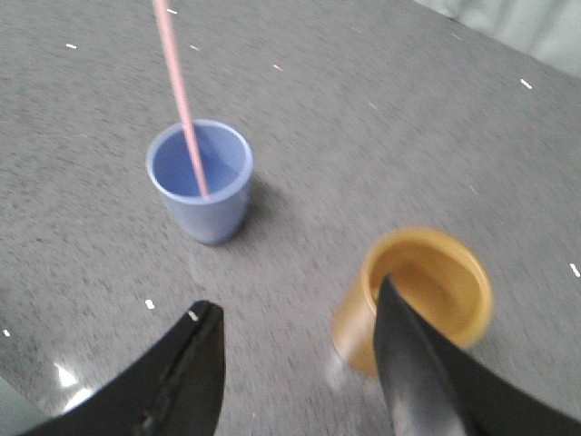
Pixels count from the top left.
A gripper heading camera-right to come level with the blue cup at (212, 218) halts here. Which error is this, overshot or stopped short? Overshot.
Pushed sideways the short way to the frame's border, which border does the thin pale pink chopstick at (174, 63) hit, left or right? Left.
